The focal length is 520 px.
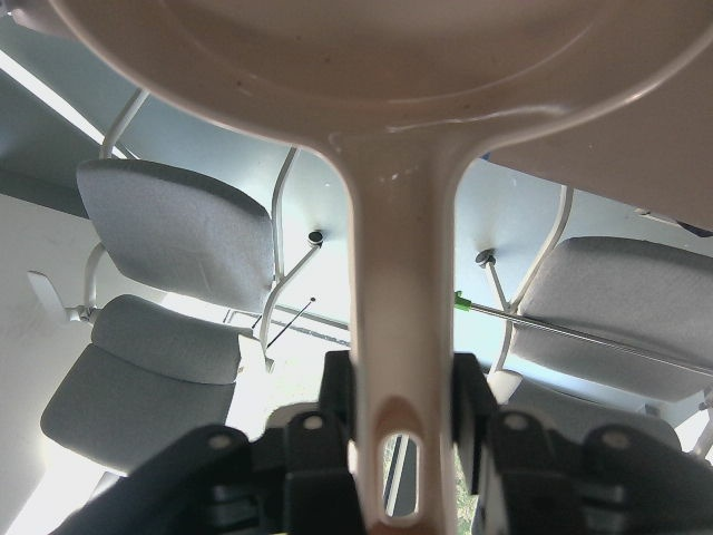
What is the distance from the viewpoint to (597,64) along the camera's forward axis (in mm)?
150

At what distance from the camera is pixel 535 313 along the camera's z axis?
1.049 metres

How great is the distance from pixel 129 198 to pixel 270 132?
3.642ft

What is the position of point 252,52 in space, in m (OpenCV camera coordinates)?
(-0.036, -0.070, 0.169)

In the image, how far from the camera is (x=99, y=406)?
1.224m

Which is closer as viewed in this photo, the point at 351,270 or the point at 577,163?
the point at 351,270

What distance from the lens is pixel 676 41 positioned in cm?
13.3

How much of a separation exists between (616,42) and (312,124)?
91mm

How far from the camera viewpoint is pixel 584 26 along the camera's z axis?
158 mm

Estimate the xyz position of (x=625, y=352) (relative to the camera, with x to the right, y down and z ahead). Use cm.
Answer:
(53.6, 17.5, 104.5)

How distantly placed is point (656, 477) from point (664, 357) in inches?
43.08

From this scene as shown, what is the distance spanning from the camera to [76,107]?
1605 millimetres

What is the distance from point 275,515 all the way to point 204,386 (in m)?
1.273

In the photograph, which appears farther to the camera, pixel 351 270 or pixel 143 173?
pixel 143 173

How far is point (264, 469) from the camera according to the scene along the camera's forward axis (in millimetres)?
103

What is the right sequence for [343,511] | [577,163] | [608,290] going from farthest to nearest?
[608,290], [577,163], [343,511]

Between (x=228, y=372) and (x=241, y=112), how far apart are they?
1.218 metres

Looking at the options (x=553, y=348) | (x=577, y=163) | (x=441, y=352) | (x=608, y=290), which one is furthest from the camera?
(x=553, y=348)

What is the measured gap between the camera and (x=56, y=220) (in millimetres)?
1835

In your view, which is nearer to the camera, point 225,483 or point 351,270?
point 225,483

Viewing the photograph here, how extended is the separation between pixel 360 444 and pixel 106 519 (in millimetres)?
74

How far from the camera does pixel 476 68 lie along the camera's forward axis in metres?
0.166

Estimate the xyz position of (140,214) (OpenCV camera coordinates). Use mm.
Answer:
(-498, -117, 1164)
